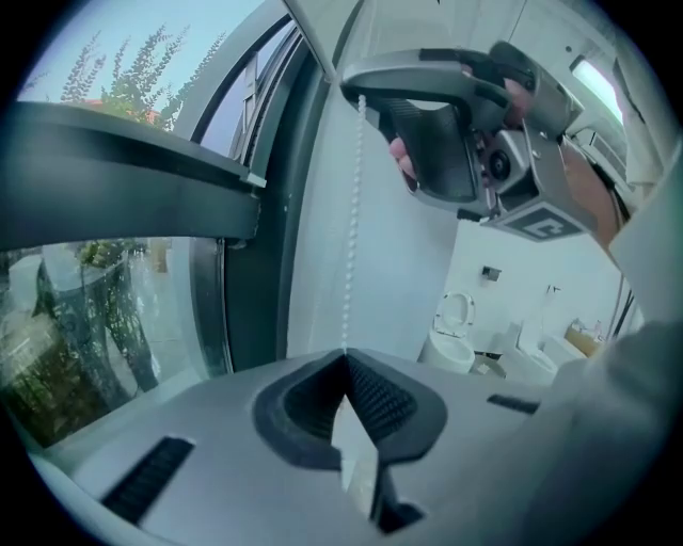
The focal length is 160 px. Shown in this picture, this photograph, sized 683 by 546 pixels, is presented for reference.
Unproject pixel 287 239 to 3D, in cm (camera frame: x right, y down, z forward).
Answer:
(-7.9, -4.7, 22.5)

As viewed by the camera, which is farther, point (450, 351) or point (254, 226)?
point (450, 351)

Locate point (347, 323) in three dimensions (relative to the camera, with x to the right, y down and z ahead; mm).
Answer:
(8, 83, 249)

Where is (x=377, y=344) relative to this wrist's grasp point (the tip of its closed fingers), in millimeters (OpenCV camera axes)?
(48, 63, 129)

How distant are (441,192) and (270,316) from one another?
27.2cm

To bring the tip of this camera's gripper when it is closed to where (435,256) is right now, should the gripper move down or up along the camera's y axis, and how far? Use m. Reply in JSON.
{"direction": "up", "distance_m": 0.074}

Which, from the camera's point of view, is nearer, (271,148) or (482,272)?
(271,148)

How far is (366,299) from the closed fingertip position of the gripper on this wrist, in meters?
0.128

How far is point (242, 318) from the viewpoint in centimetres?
26.7

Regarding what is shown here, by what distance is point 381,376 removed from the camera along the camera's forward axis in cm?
7.0

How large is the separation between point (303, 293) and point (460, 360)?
141.5 centimetres

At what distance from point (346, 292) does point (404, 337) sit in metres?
0.113

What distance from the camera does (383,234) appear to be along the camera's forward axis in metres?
0.214

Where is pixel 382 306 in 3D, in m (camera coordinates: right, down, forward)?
(0.059, 0.051, 0.228)

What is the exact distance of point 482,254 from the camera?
4.620ft

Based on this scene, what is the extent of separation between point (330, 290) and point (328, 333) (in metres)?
0.076

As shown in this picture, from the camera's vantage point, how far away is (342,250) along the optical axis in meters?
0.234

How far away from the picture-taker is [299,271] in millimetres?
258

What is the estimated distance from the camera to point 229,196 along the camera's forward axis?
168 millimetres

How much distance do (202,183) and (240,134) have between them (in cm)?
16.1

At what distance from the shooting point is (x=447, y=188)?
0.300 ft

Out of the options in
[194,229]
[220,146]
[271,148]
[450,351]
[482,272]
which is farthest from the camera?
[482,272]

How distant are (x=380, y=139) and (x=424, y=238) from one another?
160mm

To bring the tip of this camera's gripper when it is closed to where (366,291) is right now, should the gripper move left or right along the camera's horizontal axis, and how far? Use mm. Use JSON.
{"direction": "right", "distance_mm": 28}

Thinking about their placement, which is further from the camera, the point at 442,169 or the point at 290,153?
the point at 290,153

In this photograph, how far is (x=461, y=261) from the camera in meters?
1.483

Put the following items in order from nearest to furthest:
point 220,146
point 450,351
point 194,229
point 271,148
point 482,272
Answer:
point 194,229, point 271,148, point 220,146, point 450,351, point 482,272
